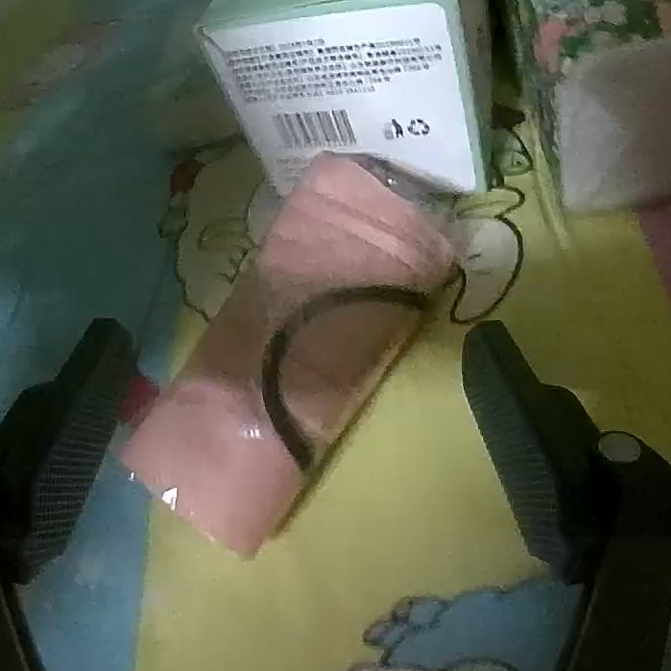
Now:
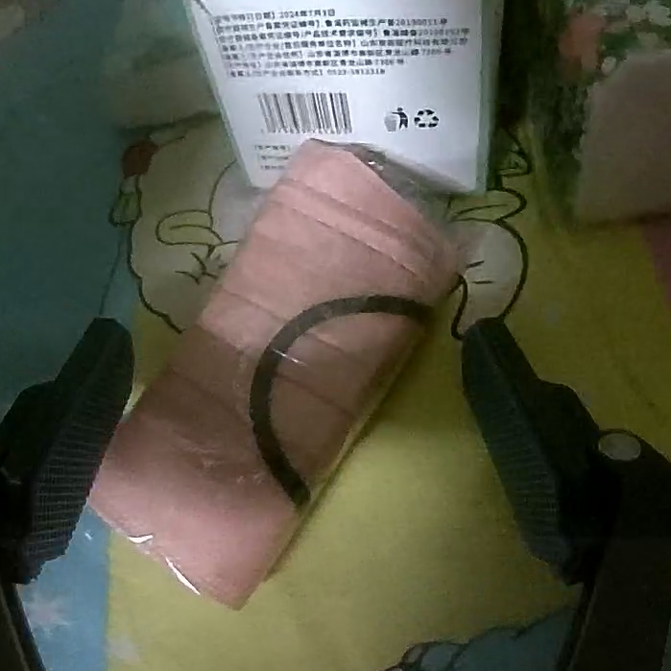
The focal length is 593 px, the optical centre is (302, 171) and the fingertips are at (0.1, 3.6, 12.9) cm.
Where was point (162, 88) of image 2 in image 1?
[199, 114]
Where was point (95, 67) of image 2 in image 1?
[143, 97]
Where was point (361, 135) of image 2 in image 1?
[365, 146]
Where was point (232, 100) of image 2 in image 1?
[252, 122]
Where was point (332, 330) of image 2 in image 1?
[335, 318]
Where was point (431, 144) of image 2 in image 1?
[427, 150]
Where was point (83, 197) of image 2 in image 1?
[135, 213]
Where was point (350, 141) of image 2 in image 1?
[357, 151]
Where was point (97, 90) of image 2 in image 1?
[145, 117]
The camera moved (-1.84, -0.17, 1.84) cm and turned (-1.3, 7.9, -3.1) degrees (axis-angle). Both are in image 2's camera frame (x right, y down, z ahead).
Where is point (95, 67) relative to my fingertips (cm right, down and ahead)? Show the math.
Same point in image 1: (143, 97)
Lens distortion: too large to triangulate
Depth by eye ≈ 22.5 cm
Right of the camera ≈ -8.3 cm
Down from the camera ≈ -4.2 cm
From the fingertips = (right, down, depth) - fingertips = (-8.3, -4.2, 22.5) - (0.1, 3.6, 12.9) = (-8.4, -7.8, 9.6) cm
Between the fingers? no
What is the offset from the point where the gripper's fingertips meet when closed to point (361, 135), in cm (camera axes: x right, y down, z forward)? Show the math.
Same point in image 1: (365, 146)
Lens distortion: small
Corrected for the turn = (365, 146) rotated by (1.3, -7.9, 3.1) degrees = (285, 134)
Shift in x = 285 - 361 = -76 px
Pixels from centre = 285 - 302 = -17 px
Depth = (focal length * move right - pixels from centre * move ahead) / shift = (593 * (-1.84) - (-17) * 1.84) / (-76) = (-1091.12 - (-31.28)) / (-76) = -1059.84 / (-76) = 13.9 cm
Right of the camera = (x - centre x) * depth / focal length = (361 - 302) * 13.9 / 593 = 1.4 cm
Down from the camera = (y - centre y) * depth / focal length = (135 - 171) * 13.9 / 593 = -0.8 cm
From the fingertips = (right, down, depth) - fingertips = (1.4, -0.8, 13.9) - (0.1, 3.6, 12.9) = (1.3, -4.4, 1.0) cm
Between the fingers? no
